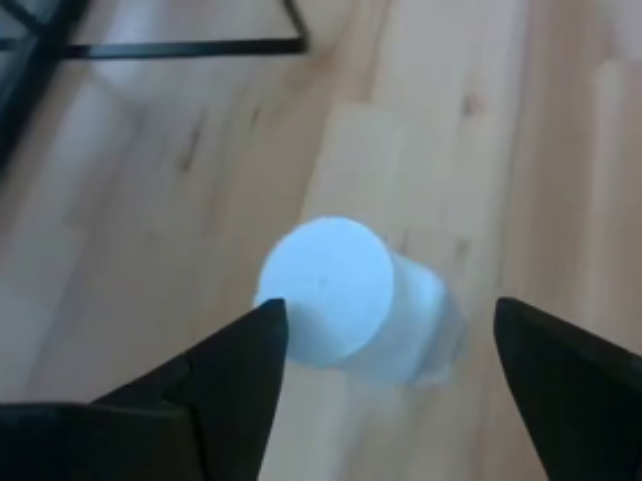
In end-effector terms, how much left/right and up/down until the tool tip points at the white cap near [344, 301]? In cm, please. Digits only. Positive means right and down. (-1.2, -0.5)
